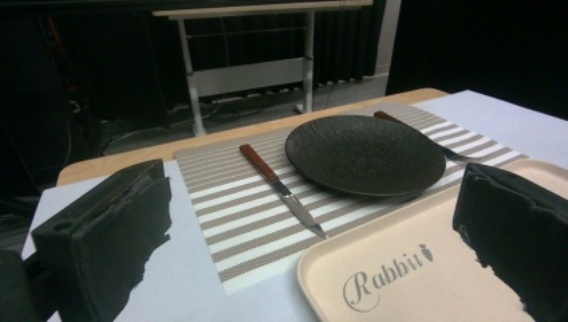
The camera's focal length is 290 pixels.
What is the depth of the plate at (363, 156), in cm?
36.6
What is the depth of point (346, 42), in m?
2.431
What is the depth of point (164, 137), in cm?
181.2
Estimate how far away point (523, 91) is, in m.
0.933
